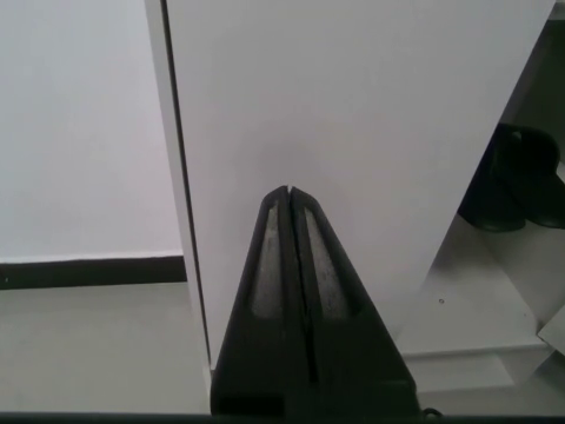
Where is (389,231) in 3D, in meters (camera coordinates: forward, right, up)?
(0.343, 0.092, -0.017)

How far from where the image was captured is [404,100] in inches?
10.27

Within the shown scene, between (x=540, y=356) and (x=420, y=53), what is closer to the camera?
(x=420, y=53)

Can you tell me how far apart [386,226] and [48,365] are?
1.951 ft

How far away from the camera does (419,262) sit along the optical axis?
1.244 feet

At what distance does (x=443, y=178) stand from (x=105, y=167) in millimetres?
471

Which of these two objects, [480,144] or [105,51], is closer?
[480,144]

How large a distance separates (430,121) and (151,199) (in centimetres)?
46.8

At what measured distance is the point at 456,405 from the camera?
0.614 metres

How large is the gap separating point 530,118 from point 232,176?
0.507 meters

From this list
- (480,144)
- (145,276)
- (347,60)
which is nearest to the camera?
(347,60)

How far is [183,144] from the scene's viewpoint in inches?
9.79

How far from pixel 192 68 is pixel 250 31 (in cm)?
3.8

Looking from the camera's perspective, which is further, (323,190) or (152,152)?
(152,152)

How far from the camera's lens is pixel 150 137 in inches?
21.40

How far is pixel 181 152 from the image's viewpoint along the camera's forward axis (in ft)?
0.829

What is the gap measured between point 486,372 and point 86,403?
2.087 feet

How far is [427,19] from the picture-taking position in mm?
228

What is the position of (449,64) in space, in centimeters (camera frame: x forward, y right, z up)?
(24.9, 10.4, 9.3)

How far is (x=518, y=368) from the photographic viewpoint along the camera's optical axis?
2.022ft

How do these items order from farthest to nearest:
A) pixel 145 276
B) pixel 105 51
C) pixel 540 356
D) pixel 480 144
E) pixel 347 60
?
pixel 145 276 > pixel 540 356 > pixel 105 51 > pixel 480 144 > pixel 347 60

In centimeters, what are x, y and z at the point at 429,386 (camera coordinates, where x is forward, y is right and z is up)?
(62.2, 23.1, -27.8)

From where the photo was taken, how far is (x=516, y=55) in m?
0.254
